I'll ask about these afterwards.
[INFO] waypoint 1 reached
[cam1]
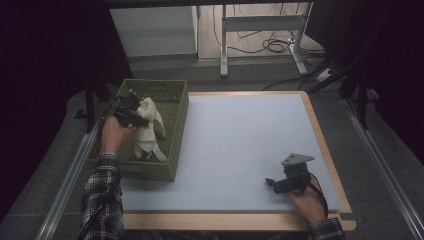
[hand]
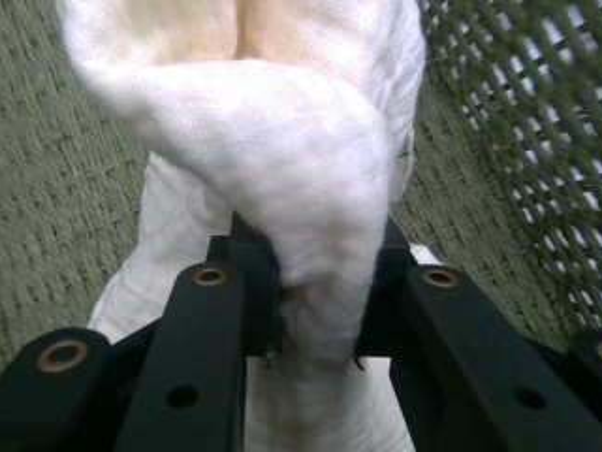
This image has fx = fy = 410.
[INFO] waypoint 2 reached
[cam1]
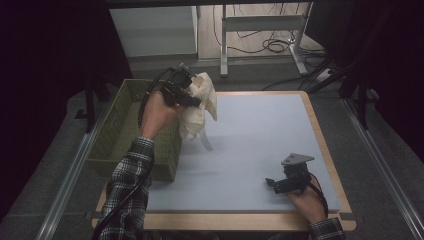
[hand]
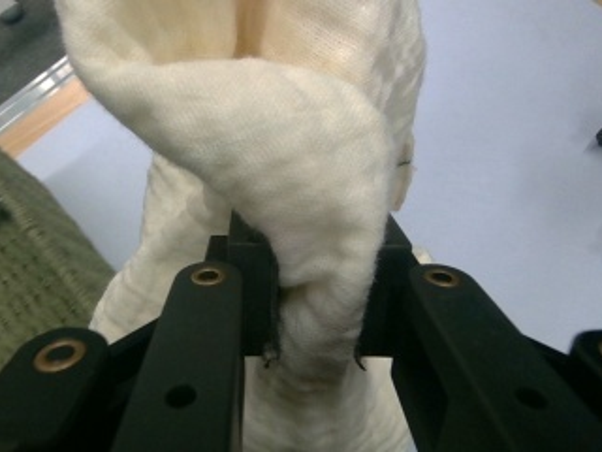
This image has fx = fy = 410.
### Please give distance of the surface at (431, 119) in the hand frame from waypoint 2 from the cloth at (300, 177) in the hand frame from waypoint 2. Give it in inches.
12.9 inches

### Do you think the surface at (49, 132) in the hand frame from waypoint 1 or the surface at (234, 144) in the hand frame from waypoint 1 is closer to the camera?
the surface at (234, 144) in the hand frame from waypoint 1

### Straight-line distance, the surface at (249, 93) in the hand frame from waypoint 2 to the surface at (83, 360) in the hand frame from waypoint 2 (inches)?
2.0 inches

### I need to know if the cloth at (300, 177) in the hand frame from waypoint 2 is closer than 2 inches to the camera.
no

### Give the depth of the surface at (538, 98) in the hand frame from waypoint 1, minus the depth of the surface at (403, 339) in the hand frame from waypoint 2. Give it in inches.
3.3 inches

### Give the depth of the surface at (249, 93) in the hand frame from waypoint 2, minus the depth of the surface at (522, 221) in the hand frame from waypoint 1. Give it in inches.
-5.3 inches

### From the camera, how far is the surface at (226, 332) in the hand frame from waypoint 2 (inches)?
2.5 inches

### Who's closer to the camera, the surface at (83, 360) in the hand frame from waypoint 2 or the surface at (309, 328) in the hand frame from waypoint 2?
the surface at (83, 360) in the hand frame from waypoint 2

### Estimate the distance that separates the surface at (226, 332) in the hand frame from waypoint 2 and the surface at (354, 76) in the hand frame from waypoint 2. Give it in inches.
2.2 inches

